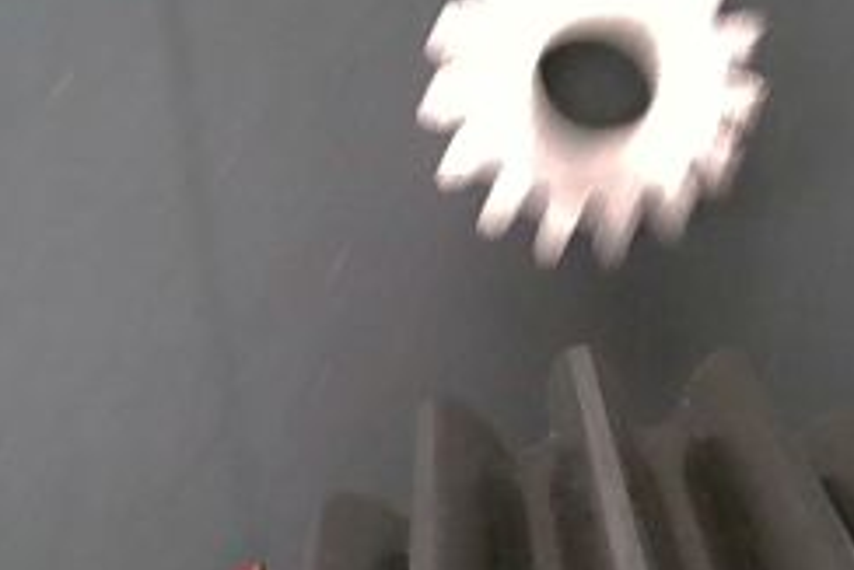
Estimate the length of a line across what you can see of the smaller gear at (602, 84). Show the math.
Actual span: about 4.7 cm
Endpoints: (446, 11), (740, 149)
Span in pixels = sqrt((740 - 446)^2 + (149 - 11)^2) = 325 px
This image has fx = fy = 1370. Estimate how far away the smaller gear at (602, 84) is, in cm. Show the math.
Distance = focal length * actual span / span in pixels = 1370 * 4.7 / 325 = 19.8 cm
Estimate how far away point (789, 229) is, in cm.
20.5
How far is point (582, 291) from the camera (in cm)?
20.7
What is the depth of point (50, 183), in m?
0.205
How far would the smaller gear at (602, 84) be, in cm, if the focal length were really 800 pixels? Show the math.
Distance = focal length * actual span / span in pixels = 800 * 4.7 / 325 = 11.6 cm
